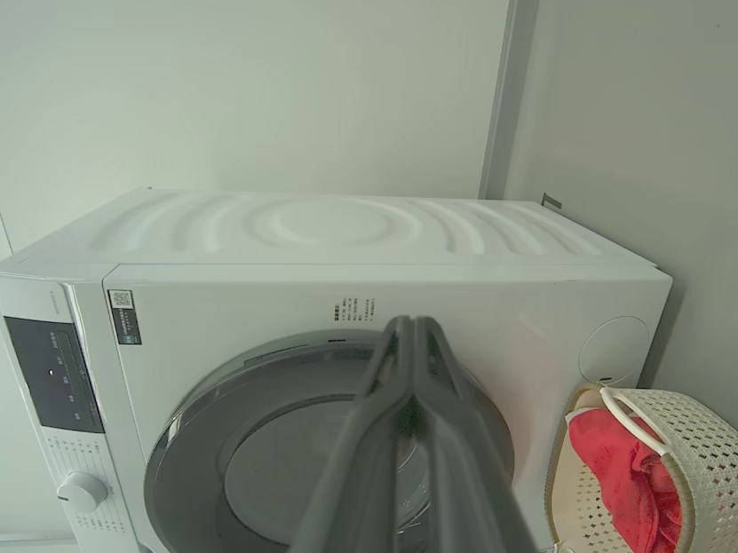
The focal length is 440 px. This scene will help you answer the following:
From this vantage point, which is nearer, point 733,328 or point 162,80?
point 733,328

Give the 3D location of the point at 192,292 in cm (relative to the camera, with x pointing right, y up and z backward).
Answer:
(-17.5, -1.7, -44.7)

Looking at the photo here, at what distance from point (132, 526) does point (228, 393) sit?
0.278m

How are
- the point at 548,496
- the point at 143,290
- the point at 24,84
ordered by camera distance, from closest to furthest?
the point at 143,290 → the point at 548,496 → the point at 24,84

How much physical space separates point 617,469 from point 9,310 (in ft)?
2.110

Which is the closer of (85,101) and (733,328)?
(733,328)

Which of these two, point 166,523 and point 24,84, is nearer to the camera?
point 166,523

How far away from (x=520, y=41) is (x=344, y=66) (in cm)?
36.8

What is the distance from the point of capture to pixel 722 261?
0.483 m

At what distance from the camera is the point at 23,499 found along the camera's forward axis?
1152 millimetres

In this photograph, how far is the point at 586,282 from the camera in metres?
0.480

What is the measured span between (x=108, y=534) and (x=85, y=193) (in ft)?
2.399

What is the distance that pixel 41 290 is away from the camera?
0.442 m

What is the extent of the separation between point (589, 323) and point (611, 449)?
0.470ft

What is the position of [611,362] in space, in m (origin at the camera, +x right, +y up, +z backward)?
(0.298, -0.105, -0.512)

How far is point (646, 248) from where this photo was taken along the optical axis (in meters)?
0.611

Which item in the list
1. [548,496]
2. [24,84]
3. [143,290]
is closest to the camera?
[143,290]

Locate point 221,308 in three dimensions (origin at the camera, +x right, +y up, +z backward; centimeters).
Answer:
(-15.1, -3.4, -45.7)

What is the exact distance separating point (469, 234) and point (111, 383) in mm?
476

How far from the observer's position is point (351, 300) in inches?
18.70

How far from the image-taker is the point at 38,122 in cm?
94.8

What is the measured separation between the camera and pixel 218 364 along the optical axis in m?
0.477

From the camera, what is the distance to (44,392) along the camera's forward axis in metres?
0.485
